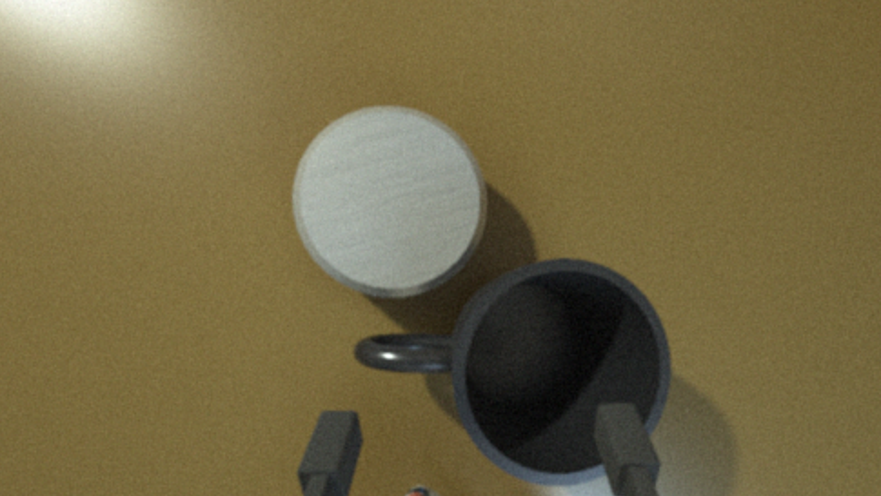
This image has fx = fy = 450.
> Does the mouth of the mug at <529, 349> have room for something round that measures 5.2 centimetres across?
yes
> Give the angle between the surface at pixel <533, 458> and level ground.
87 deg
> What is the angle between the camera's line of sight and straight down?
5 deg
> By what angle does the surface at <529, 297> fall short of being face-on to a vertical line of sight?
1 deg
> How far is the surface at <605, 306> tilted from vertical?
5 deg
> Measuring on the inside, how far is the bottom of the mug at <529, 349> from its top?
6.7 centimetres
